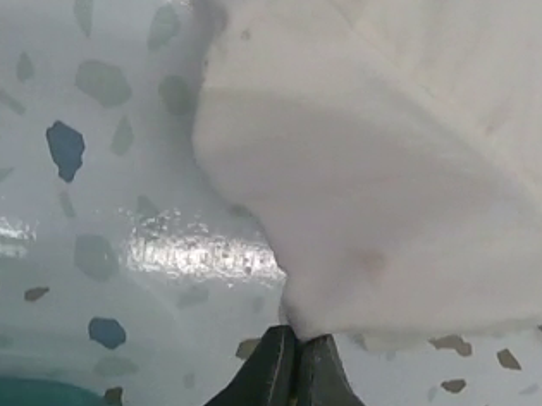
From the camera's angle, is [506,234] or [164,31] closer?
[164,31]

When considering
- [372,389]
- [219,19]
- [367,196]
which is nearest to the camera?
[219,19]

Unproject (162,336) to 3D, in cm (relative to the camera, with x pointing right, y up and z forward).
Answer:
(-4.3, -5.4, 27.6)

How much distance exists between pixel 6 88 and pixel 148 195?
6.1 centimetres

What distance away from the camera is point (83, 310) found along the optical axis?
26.6 cm

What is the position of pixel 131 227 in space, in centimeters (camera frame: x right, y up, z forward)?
(-5.3, -1.0, 26.3)

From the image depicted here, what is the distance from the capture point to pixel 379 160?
269 mm

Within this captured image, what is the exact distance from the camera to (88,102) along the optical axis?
0.248 meters

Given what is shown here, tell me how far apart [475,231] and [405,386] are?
82 millimetres

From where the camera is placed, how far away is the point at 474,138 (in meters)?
0.283

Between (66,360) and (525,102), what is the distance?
0.719ft

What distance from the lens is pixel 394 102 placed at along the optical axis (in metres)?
0.268

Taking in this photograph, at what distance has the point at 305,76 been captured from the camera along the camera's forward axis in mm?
255

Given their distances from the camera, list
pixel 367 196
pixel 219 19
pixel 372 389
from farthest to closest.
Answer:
pixel 372 389 > pixel 367 196 > pixel 219 19

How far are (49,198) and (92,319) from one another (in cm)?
5.0

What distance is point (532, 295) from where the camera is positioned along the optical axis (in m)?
0.298

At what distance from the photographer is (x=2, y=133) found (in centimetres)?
24.4

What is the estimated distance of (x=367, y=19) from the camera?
262mm

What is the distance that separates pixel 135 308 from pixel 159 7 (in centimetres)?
11.5

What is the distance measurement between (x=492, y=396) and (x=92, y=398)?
0.625 ft

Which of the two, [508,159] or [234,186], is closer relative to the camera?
[234,186]

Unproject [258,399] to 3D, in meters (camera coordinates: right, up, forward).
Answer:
(-0.002, -0.029, 0.098)

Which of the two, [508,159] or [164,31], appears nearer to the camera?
[164,31]
